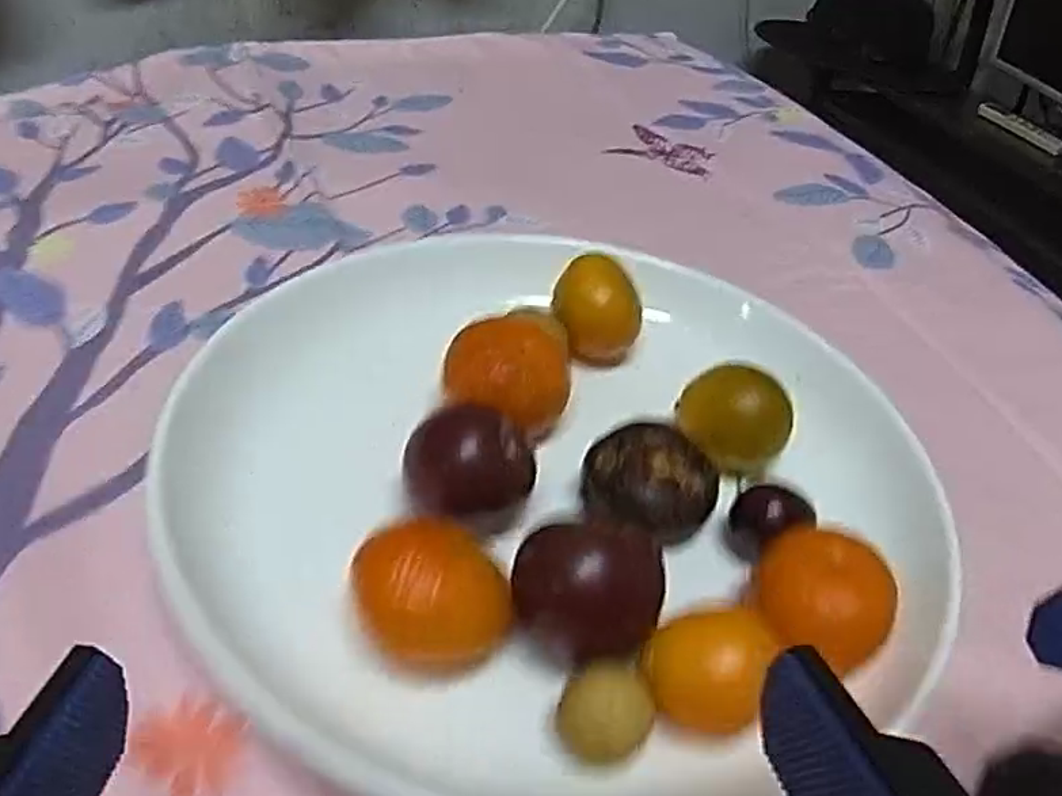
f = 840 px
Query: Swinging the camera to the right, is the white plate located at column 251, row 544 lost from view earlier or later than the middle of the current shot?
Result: Earlier.
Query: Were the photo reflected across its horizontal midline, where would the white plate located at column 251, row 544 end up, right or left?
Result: Left.
